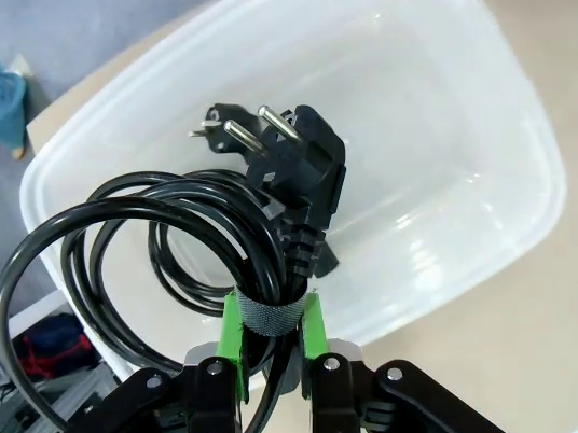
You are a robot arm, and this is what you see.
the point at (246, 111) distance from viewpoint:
0.279 metres
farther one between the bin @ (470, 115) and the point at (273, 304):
the bin @ (470, 115)
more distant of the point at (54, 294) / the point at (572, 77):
the point at (54, 294)
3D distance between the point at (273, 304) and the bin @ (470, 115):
0.222 metres
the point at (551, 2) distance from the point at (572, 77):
0.073 metres
